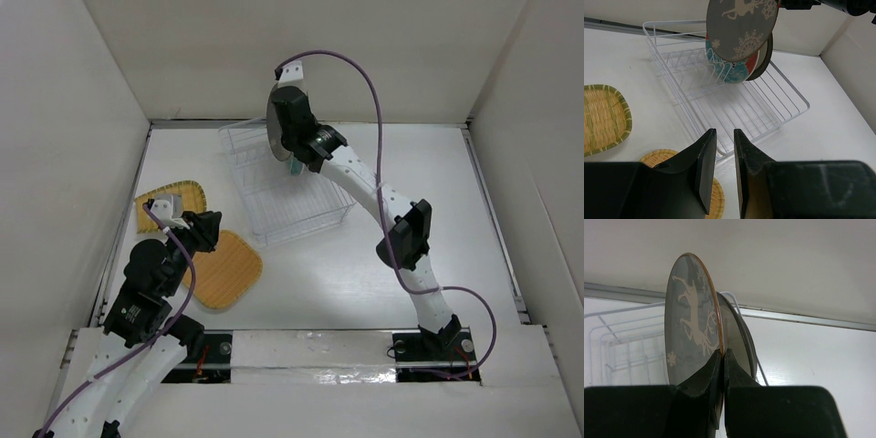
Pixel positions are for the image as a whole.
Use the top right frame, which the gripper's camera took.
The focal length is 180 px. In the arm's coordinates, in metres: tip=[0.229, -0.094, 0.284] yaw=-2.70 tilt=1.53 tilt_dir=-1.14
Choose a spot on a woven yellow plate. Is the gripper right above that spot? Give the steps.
Woven yellow plate: pixel (659, 157)
Going straight down, the gripper lands at: (685, 198)
Gap right in the image ≈ -0.066 m
Gap up in the image ≈ 0.070 m
Image right, in the arm's axes = (cos(yaw), sin(yaw)) = (cos(-2.70), sin(-2.70)) = (-0.904, -0.427)
Image up, in the arm's axes = (-sin(yaw), cos(yaw)) = (0.427, -0.904)
Move = gap right × image right + gap up × image up = -0.066 × (-0.904, -0.427) + 0.070 × (0.427, -0.904) = (0.090, -0.035) m
Goal = tip + move = (0.229, -0.094) + (0.090, -0.035) = (0.319, -0.129) m
Length of the move = √(0.090² + (-0.035)²) = 0.097 m
Lined up (within 0.02 m)? 0.097 ≥ 0.02, so no
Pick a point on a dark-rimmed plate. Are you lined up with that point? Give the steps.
Dark-rimmed plate: pixel (766, 57)
Going straight down, the gripper lands at: (685, 198)
Gap right in the image ≈ 0.147 m
Gap up in the image ≈ 0.324 m
Image right, in the arm's axes = (cos(yaw), sin(yaw)) = (cos(-2.70), sin(-2.70)) = (-0.904, -0.427)
Image up, in the arm's axes = (-sin(yaw), cos(yaw)) = (0.427, -0.904)
Move = gap right × image right + gap up × image up = 0.147 × (-0.904, -0.427) + 0.324 × (0.427, -0.904) = (0.005, -0.356) m
Goal = tip + move = (0.229, -0.094) + (0.005, -0.356) = (0.234, -0.450) m
Length of the move = √(0.005² + (-0.356)²) = 0.356 m
Lined up (within 0.02 m)? 0.356 ≥ 0.02, so no
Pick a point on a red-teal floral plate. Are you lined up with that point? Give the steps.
Red-teal floral plate: pixel (736, 71)
Going straight down, the gripper lands at: (685, 198)
Gap right in the image ≈ 0.085 m
Gap up in the image ≈ 0.317 m
Image right, in the arm's axes = (cos(yaw), sin(yaw)) = (cos(-2.70), sin(-2.70)) = (-0.904, -0.427)
Image up, in the arm's axes = (-sin(yaw), cos(yaw)) = (0.427, -0.904)
Move = gap right × image right + gap up × image up = 0.085 × (-0.904, -0.427) + 0.317 × (0.427, -0.904) = (0.059, -0.323) m
Goal = tip + move = (0.229, -0.094) + (0.059, -0.323) = (0.288, -0.417) m
Length of the move = √(0.059² + (-0.323)²) = 0.328 m
Lined up (within 0.02 m)? 0.328 ≥ 0.02, so no
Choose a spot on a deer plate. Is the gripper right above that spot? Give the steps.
Deer plate: pixel (741, 28)
Going straight down, the gripper lands at: (685, 198)
Gap right in the image ≈ 0.052 m
Gap up in the image ≈ 0.309 m
Image right, in the arm's axes = (cos(yaw), sin(yaw)) = (cos(-2.70), sin(-2.70)) = (-0.904, -0.427)
Image up, in the arm's axes = (-sin(yaw), cos(yaw)) = (0.427, -0.904)
Move = gap right × image right + gap up × image up = 0.052 × (-0.904, -0.427) + 0.309 × (0.427, -0.904) = (0.085, -0.302) m
Goal = tip + move = (0.229, -0.094) + (0.085, -0.302) = (0.314, -0.396) m
Length of the move = √(0.085² + (-0.302)²) = 0.314 m
Lined up (within 0.02 m)? 0.314 ≥ 0.02, so no
